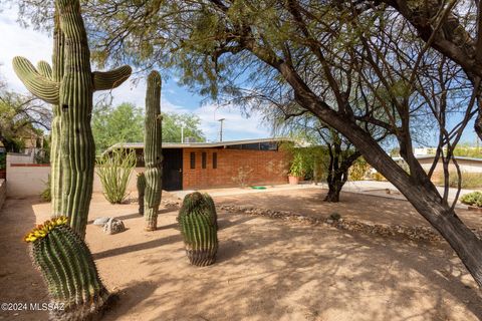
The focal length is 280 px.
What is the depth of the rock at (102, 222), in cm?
636.9
